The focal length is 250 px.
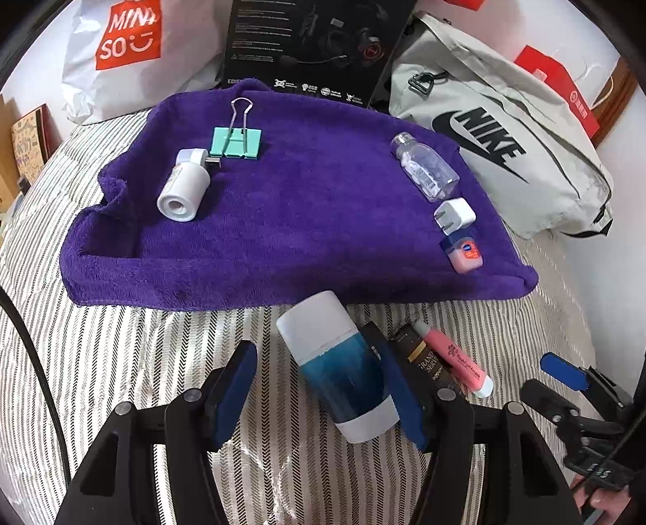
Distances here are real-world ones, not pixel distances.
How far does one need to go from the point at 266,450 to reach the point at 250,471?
1.5cm

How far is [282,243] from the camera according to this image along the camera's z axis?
0.16m

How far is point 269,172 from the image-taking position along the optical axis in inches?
7.61

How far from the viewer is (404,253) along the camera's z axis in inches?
7.41

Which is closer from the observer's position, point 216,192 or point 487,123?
point 216,192

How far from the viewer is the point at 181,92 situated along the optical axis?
0.745 ft

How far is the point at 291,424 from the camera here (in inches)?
4.45

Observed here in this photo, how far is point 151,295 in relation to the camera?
0.356 ft

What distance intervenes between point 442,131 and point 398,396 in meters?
0.32

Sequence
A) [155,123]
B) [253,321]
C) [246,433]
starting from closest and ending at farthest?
[246,433] → [253,321] → [155,123]

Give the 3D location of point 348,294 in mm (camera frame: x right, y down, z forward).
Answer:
(14, 18, 138)

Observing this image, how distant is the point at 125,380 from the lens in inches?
3.85

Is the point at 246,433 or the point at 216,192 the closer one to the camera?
the point at 246,433

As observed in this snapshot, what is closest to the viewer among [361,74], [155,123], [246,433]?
[246,433]

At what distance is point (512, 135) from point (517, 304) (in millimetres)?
202

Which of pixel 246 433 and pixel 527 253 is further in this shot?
pixel 527 253

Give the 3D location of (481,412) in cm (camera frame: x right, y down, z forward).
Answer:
(5.6, 5.0, 6.3)

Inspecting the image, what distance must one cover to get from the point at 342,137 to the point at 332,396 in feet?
0.80

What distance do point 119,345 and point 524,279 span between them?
1.005 ft

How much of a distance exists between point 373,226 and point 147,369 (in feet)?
0.60

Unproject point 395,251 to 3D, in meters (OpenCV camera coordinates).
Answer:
(0.055, -0.009, 0.186)

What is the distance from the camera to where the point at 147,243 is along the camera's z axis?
0.14m

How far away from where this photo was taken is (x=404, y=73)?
264 millimetres
